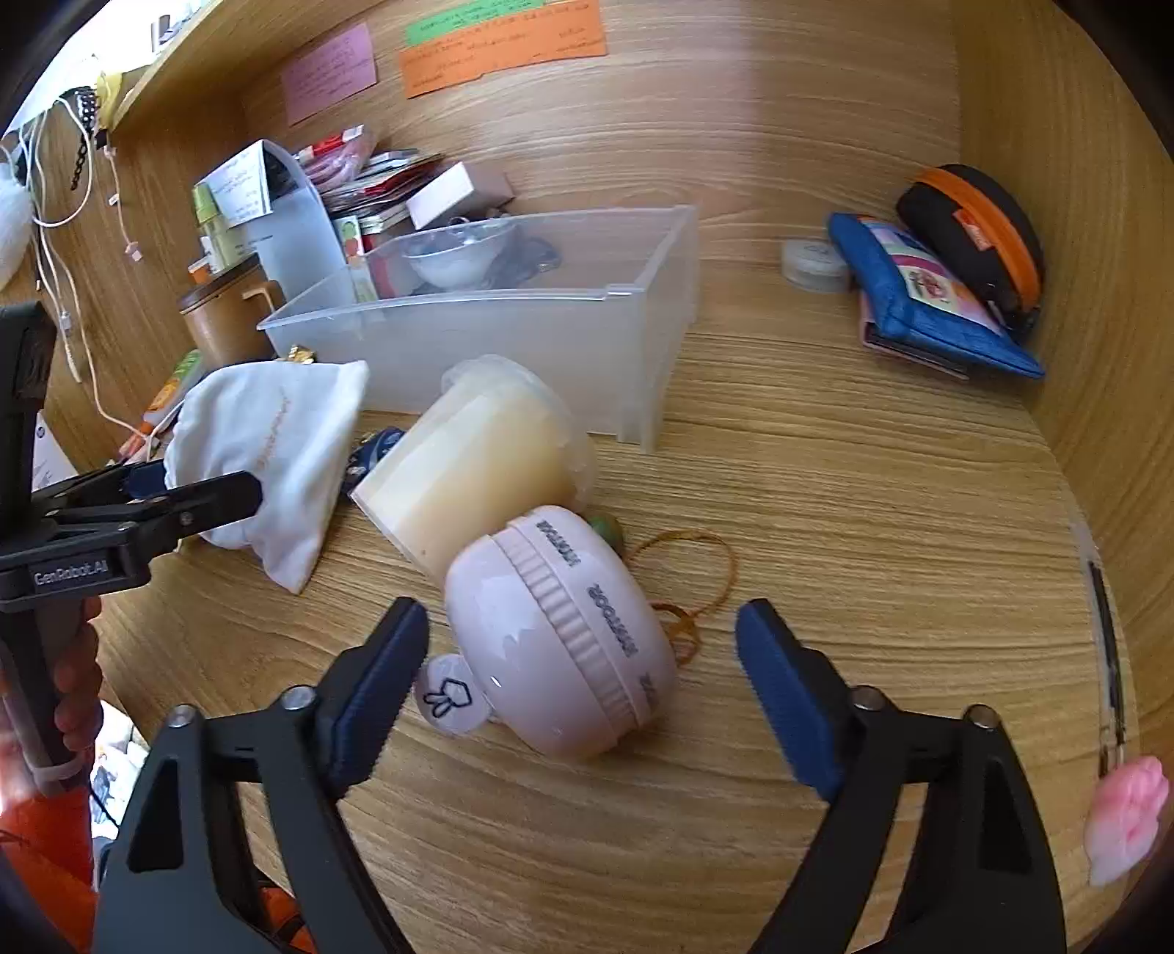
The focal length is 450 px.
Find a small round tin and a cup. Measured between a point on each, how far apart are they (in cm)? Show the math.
Small round tin: pixel (815, 265), depth ≈ 29.7 cm
Cup: pixel (478, 463), depth ≈ 12.9 cm
Gap across the image ≈ 27.8 cm
Depth gap = 29.7 − 12.9 = 16.8 cm
Distance = √(gap across the image² + depth gap²) = √(27.8² + 16.8²) = 32.5 cm
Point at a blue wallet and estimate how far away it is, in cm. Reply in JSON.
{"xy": [932, 301], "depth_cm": 17.9}
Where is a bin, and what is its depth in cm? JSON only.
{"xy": [514, 331], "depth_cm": 17.8}
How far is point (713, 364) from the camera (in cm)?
24.6
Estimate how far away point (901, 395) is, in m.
0.208
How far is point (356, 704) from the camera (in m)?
0.066
